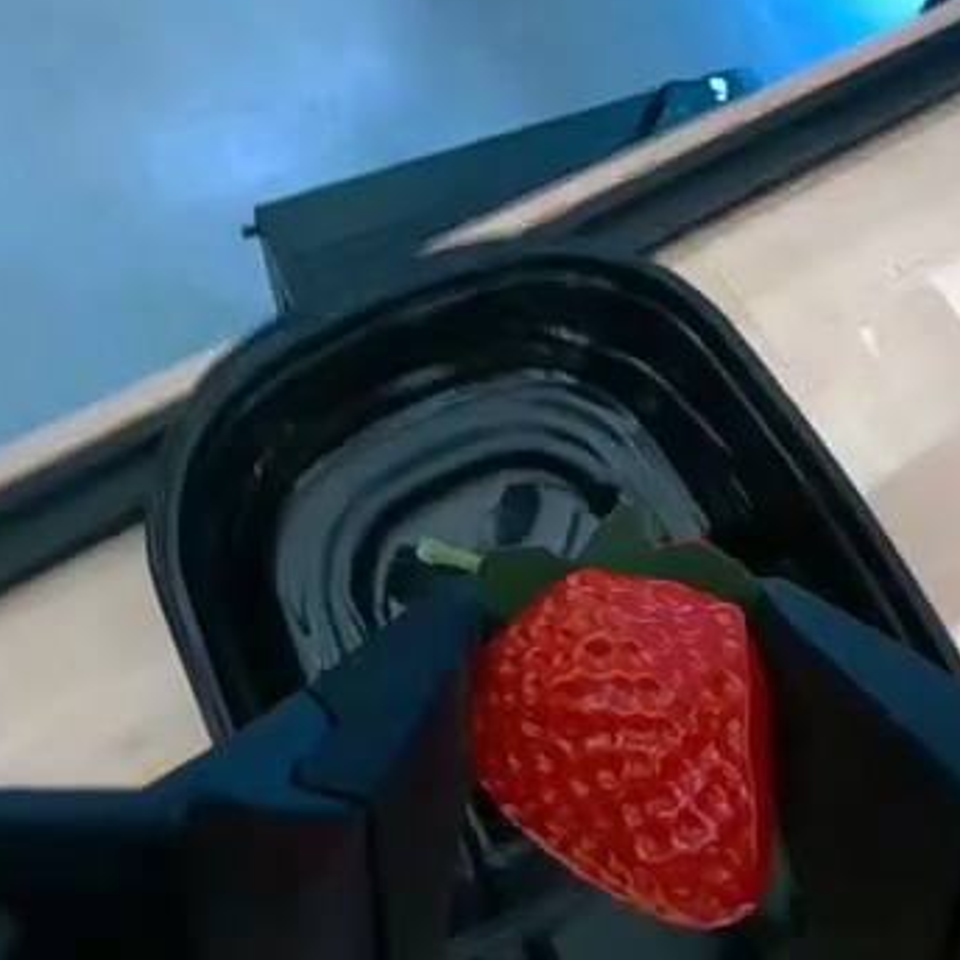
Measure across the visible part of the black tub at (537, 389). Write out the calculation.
True size ≈ 15.4 cm
Edges: (155, 510), (825, 449)
Size in pixels = sqrt((825 - 155)^2 + (510 - 449)^2) = 673 px
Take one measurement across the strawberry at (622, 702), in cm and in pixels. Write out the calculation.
True size ≈ 3.2 cm
Edges: (622, 576), (622, 900)
Size in pixels = 900 - 576 = 324 px
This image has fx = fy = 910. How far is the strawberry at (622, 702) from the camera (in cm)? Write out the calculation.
Distance = focal length * true size / size in pixels = 910 * 3.2 / 324 = 9.0 cm
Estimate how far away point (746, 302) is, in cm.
28.7
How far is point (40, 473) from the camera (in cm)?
22.5
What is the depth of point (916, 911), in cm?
6.5
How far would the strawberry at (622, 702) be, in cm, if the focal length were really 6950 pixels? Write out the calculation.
Distance = focal length * true size / size in pixels = 6950 * 3.2 / 324 = 68.6 cm
